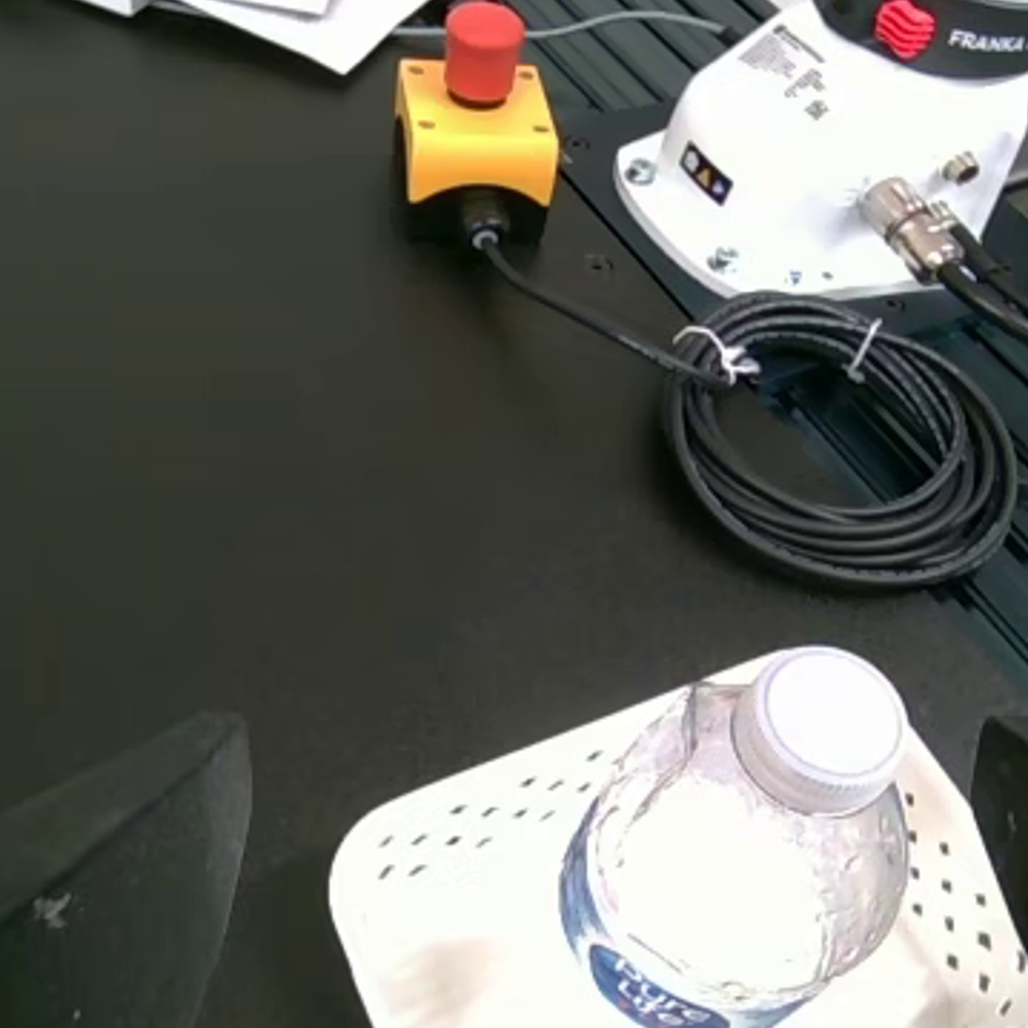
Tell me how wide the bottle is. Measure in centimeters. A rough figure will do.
6

